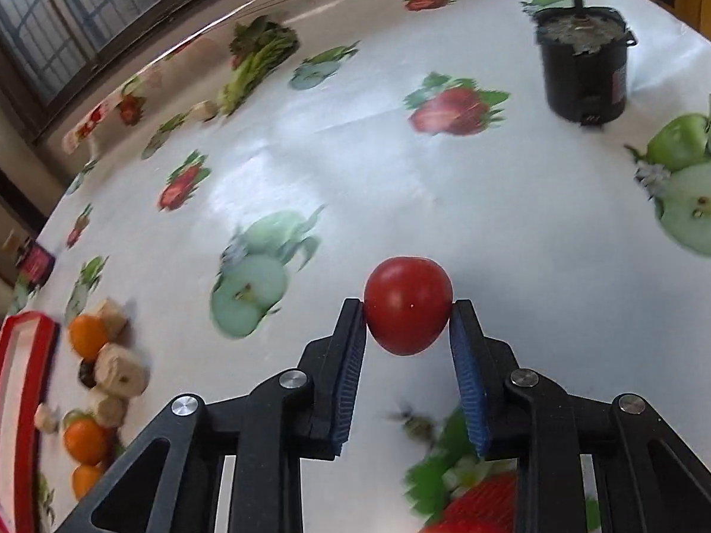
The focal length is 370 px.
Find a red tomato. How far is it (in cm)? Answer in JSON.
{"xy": [407, 295], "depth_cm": 11.3}
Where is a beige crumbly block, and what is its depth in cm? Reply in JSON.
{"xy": [110, 311], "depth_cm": 20.2}
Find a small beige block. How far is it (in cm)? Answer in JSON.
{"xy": [120, 371], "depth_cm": 16.5}
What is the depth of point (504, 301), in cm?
15.8
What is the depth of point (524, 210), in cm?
18.5
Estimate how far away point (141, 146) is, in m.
0.45
